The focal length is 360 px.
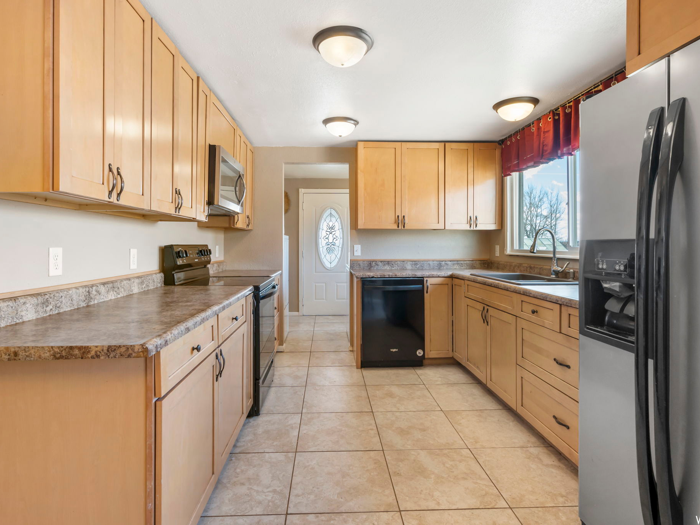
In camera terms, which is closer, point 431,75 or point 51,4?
point 51,4

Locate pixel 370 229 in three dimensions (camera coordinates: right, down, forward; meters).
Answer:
(0.22, -0.36, 4.00)

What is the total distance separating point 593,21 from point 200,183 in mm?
2300

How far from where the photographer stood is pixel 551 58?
213 cm

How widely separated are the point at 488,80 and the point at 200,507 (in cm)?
282

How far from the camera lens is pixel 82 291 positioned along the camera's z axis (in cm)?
159

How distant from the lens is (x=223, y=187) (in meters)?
2.60

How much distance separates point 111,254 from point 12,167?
0.88 m

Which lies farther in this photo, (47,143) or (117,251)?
(117,251)

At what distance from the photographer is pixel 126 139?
144 centimetres

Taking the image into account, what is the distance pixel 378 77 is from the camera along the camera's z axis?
2.36m

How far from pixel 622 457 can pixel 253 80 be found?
2.68m

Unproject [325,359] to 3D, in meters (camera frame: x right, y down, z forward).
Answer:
(-0.25, 0.99, 3.68)

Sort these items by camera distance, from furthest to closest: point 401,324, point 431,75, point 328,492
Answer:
point 401,324
point 431,75
point 328,492

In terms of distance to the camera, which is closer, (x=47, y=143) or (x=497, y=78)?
(x=47, y=143)

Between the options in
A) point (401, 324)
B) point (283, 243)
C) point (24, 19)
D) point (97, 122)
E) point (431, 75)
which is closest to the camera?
point (24, 19)

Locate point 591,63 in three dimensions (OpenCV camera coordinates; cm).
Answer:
(146, -120, 220)

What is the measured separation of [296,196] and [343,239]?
106 cm

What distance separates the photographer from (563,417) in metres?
1.89

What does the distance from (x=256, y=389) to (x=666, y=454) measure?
210cm

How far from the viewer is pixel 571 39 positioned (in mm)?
1937

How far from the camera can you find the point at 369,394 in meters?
2.81

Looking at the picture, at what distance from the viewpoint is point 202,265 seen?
2885mm
